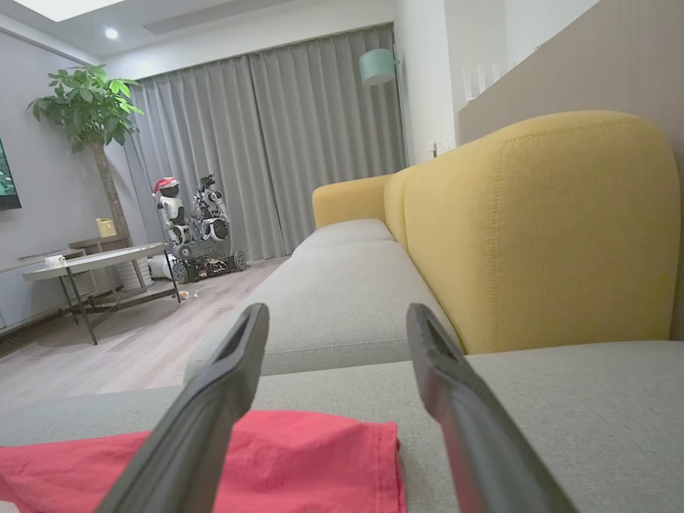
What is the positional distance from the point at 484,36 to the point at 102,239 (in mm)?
2911

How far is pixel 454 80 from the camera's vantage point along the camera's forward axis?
5.763ft

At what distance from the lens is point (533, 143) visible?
1.759ft

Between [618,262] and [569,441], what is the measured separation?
0.365 metres

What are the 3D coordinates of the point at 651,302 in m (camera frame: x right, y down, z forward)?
(0.481, 0.071, 0.539)

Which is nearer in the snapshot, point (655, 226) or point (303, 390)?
point (303, 390)

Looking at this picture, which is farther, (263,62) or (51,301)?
(263,62)

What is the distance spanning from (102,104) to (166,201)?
0.974 meters

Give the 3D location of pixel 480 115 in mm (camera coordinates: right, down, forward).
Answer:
(556, -563, 1464)

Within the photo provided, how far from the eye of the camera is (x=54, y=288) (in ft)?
7.496

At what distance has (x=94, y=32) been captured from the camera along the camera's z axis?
3.182 metres

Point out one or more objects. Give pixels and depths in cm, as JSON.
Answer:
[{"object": "yellow backrest", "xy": [539, 228], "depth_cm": 53.1}, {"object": "low table", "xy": [91, 259], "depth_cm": 201.9}, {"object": "garment", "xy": [276, 457], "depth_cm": 25.1}]

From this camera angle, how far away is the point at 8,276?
6.552ft

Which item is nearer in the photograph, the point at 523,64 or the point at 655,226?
the point at 655,226

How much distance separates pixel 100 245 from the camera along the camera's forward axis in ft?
8.912

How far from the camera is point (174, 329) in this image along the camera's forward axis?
1963 mm

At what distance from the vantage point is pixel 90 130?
303.6 cm

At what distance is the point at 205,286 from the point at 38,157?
5.285 feet
